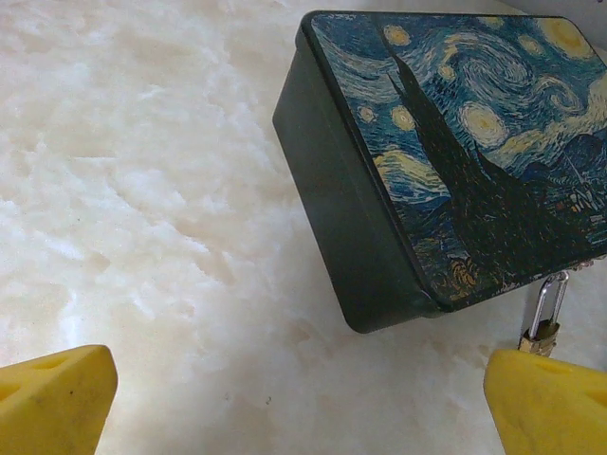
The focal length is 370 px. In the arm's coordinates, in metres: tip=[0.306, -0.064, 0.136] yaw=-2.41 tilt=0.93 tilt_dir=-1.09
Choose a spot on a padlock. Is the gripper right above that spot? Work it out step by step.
Padlock: pixel (542, 321)
Spot straight below the gripper: (226, 386)
Offset right in the image: about 0.208 m
Offset up in the image: about 0.043 m
Image right, in the arm's axes = (cos(yaw), sin(yaw)) = (cos(-2.41), sin(-2.41)) = (-0.744, -0.668)
Image up, in the arm's axes = (-sin(yaw), cos(yaw)) = (0.668, -0.744)
Move = offset right * image right + offset up * image up = 0.208 * (-0.744, -0.668) + 0.043 * (0.668, -0.744) = (-0.126, -0.171) m
Target = tip + move = (0.306, -0.064) + (-0.126, -0.171) = (0.180, -0.235) m
Distance to move = sqrt((-0.126)^2 + (-0.171)^2) = 0.212 m
Lined up (within 0.02 m)? 0.212 >= 0.02, so no
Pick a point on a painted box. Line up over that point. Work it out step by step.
Painted box: pixel (454, 142)
Spot straight below the gripper: (226, 386)
Offset right in the image: about 0.099 m
Offset up in the image: about 0.121 m
Image right, in the arm's axes = (cos(yaw), sin(yaw)) = (cos(-2.41), sin(-2.41)) = (-0.744, -0.668)
Image up, in the arm's axes = (-sin(yaw), cos(yaw)) = (0.668, -0.744)
Move = offset right * image right + offset up * image up = 0.099 * (-0.744, -0.668) + 0.121 * (0.668, -0.744) = (0.007, -0.156) m
Target = tip + move = (0.306, -0.064) + (0.007, -0.156) = (0.313, -0.220) m
Distance to move = sqrt(0.007^2 + (-0.156)^2) = 0.156 m
Lined up to begin with (within 0.02 m)? 0.156 >= 0.02, so no
